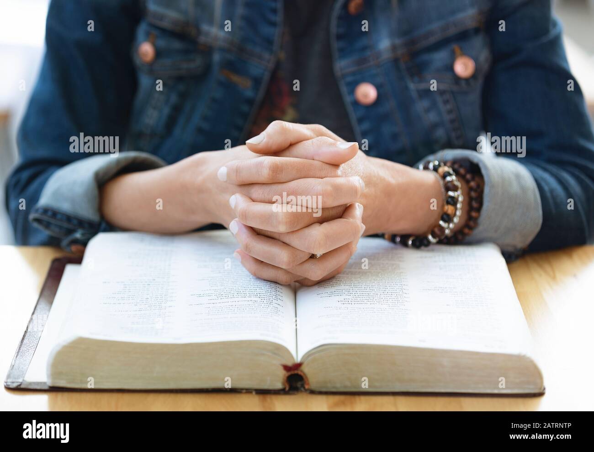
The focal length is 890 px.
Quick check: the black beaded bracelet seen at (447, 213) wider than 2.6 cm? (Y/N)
Y

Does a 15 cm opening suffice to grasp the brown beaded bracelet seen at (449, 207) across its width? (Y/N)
Y

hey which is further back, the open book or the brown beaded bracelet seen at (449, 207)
The brown beaded bracelet

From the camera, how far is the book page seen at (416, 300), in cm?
About 54.9 cm

